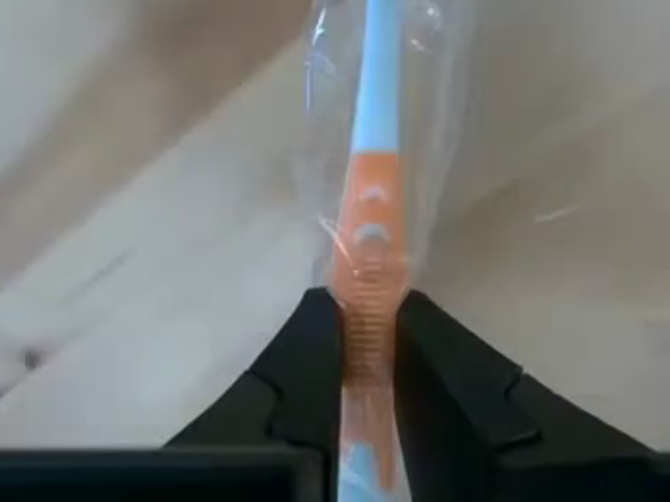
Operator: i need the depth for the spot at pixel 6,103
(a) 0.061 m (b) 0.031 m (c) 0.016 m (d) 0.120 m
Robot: (d)
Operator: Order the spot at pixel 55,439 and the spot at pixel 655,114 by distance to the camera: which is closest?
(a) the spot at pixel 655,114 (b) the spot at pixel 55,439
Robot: (a)
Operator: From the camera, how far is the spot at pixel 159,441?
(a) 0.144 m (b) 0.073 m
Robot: (a)
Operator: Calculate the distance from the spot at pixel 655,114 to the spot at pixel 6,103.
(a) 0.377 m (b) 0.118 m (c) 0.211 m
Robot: (b)
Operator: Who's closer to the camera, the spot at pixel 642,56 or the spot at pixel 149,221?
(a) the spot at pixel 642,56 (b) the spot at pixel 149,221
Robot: (a)
